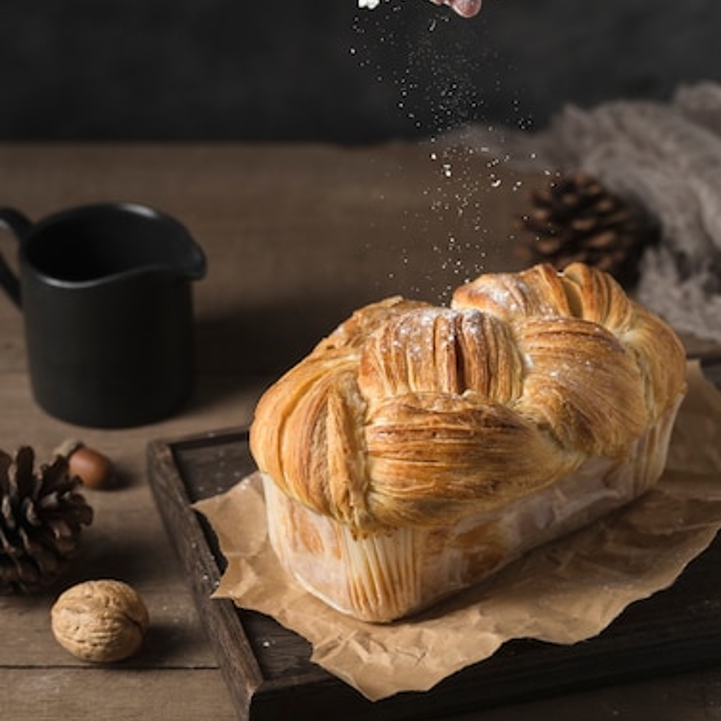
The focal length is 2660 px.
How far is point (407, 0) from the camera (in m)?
1.096
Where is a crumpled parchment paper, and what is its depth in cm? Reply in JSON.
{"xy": [532, 581], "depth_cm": 103.4}
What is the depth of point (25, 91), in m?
1.528
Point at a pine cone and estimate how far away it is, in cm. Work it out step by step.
Pixel: (585, 227)
Edges: (528, 211), (651, 242)
Apparent size = sqrt((651 - 528)^2 + (242 - 211)^2) = 127 px
Physical size: about 6.4 cm
Depth = focal length * physical size / apparent size = 2660 * 6.4 / 127 = 134.0 cm
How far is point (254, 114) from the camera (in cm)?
154.0
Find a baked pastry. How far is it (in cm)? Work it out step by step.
Pixel: (461, 434)
Edges: (269, 526), (672, 334)
Apparent size = sqrt((672 - 269)^2 + (526 - 334)^2) = 446 px
Physical size: about 17.2 cm
Depth = focal length * physical size / apparent size = 2660 * 17.2 / 446 = 102.6 cm
